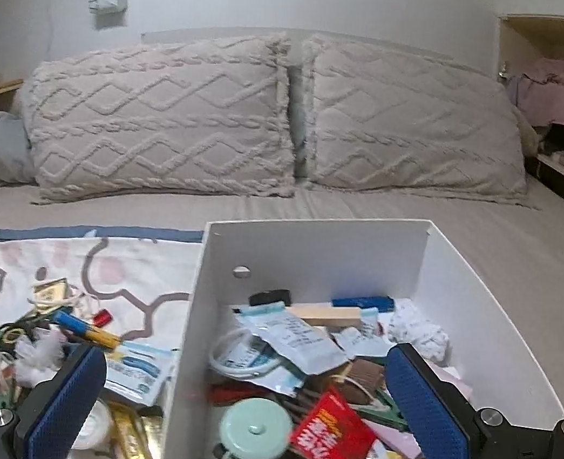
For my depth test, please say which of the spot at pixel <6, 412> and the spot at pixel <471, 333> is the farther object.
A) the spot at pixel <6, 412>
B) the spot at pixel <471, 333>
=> B
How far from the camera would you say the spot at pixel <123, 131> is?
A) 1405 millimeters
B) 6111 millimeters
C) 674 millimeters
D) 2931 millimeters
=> C
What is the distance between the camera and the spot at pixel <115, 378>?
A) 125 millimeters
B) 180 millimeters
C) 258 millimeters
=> C
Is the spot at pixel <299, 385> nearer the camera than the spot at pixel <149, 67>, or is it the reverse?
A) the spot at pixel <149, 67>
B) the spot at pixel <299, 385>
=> B
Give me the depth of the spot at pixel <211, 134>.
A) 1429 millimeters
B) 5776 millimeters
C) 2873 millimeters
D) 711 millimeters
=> D
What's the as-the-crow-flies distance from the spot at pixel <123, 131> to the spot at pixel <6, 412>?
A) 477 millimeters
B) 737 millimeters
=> B
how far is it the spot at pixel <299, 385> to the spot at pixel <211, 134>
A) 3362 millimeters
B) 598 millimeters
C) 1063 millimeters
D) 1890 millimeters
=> B
